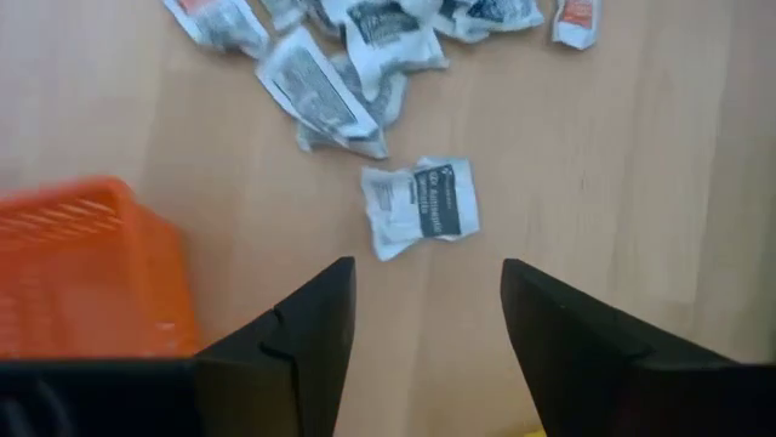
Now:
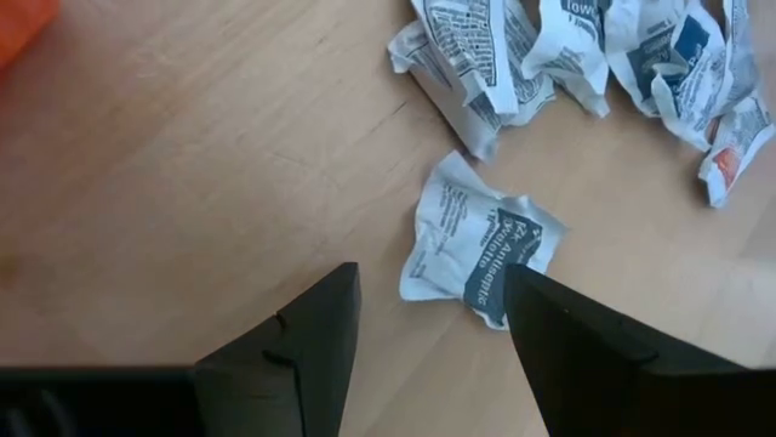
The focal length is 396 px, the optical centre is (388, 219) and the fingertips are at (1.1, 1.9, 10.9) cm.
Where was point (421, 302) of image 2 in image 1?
[397, 255]
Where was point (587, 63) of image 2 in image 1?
[407, 54]
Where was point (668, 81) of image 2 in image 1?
[472, 13]
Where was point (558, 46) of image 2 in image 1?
[376, 67]
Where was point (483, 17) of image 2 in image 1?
[328, 88]
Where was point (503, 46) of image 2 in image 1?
[349, 94]
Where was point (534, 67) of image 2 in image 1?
[374, 87]
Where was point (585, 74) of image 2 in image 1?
[410, 60]
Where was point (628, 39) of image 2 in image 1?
[432, 3]
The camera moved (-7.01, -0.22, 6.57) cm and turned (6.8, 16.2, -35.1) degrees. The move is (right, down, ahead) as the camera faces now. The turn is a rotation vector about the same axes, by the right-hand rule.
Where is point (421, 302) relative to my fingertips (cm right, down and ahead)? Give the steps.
In image 1: (397, 255)
Lens distortion: small
With the camera's turn undone = (397, 255) rotated by (-6.8, -16.2, 35.1) degrees = (250, 267)
Disparity in x = 250 - 421 = -171 px
Pixels from centre = 250 - 388 = -138 px
Depth = (focal length · move right - pixels from centre · move ahead) / disparity = (396 · (-7.01) - (-138) · 6.57) / (-171) = (-2775.96 - (-906.66)) / (-171) = -1869.3 / (-171) = 10.9 cm
Right of the camera = (x - centre x) · depth / focal length = (421 - 388) · 10.9 / 396 = 0.9 cm
Down from the camera = (y - centre y) · depth / focal length = (302 - 219) · 10.9 / 396 = 2.3 cm
From the fingertips = (right, down, depth) - fingertips = (0.9, 2.3, 10.9) - (1.1, 1.9, 10.9) = (-0.2, 0.4, 0.0) cm
Would closing now pinch that exact spot? yes
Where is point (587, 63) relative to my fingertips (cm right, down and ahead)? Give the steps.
In image 1: (407, 54)
Lens distortion: small
With the camera's turn undone = (407, 54) rotated by (-6.8, -16.2, 35.1) degrees = (377, 111)
Disparity in x = 377 - 587 = -210 px
Pixels from centre = 377 - 388 = -11 px
Depth = (focal length · move right - pixels from centre · move ahead) / disparity = (396 · (-7.01) - (-11) · 6.57) / (-210) = (-2775.96 - (-72.27)) / (-210) = -2703.69 / (-210) = 12.9 cm
Right of the camera = (x - centre x) · depth / focal length = (587 - 388) · 12.9 / 396 = 6.5 cm
Down from the camera = (y - centre y) · depth / focal length = (63 - 219) · 12.9 / 396 = -5.1 cm
From the fingertips = (right, down, depth) - fingertips = (6.5, -5.1, 12.9) - (1.1, 1.9, 10.9) = (5.4, -7.0, 2.0) cm
Would closing now pinch that exact spot? no
